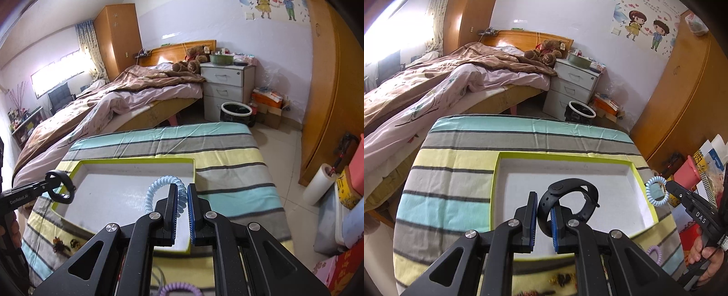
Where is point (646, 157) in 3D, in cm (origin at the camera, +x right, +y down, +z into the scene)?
(74.7, -1.4, 82.7)

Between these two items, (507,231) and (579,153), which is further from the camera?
(579,153)

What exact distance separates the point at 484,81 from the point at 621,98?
1.410 meters

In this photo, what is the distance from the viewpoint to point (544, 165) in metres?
0.234

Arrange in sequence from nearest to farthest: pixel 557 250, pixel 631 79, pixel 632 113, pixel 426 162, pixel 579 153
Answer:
1. pixel 557 250
2. pixel 426 162
3. pixel 579 153
4. pixel 631 79
5. pixel 632 113

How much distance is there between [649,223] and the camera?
0.192 metres

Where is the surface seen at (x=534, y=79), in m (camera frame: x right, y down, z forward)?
(-0.074, -0.579, 0.896)

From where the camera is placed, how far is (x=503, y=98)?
0.780m

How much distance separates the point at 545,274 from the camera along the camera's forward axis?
0.131 m

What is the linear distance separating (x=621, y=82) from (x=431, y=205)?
172.3cm

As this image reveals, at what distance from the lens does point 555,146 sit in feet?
0.960

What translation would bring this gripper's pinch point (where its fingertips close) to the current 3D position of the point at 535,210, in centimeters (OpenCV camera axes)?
(-0.6, 0.2, -3.4)

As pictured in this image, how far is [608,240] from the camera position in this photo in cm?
6.5

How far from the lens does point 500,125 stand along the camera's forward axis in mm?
293

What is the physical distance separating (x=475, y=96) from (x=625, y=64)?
4.854ft

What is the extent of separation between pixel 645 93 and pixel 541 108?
1206 mm

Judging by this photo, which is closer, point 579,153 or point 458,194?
point 458,194

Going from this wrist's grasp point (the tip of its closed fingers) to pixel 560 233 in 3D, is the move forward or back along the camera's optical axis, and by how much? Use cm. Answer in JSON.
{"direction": "back", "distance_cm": 5.9}

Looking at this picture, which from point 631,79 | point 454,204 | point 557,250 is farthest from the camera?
point 631,79

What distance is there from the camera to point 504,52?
117.4 cm

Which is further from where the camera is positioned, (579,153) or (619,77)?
(619,77)

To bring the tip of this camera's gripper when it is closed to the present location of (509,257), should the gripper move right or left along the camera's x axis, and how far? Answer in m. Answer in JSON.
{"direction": "left", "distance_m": 0.017}

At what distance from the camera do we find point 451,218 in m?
0.145

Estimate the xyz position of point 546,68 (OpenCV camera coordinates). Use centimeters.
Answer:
(2.3, -80.2, 104.3)

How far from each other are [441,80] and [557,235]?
0.927 meters

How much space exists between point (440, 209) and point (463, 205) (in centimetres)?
3.7

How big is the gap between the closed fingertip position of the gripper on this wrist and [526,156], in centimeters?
10.2
